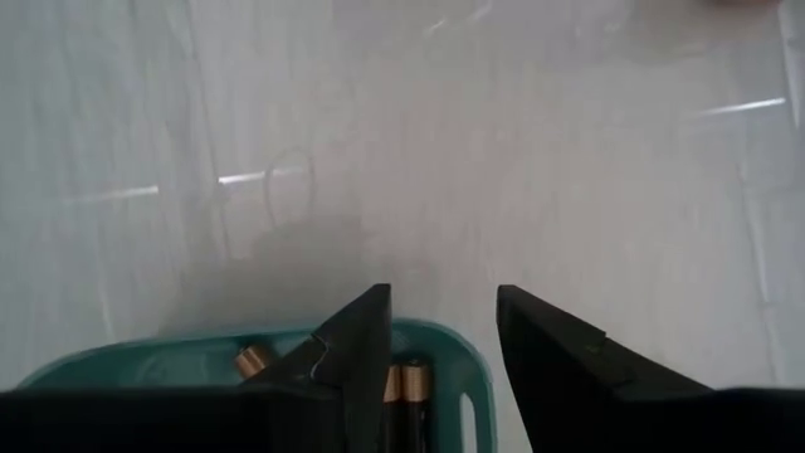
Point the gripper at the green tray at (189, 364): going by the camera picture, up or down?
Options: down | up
down
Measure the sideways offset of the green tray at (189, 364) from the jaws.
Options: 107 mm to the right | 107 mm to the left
107 mm to the left
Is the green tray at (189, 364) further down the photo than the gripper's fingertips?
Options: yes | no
yes
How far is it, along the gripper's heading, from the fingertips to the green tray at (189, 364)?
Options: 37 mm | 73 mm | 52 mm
52 mm
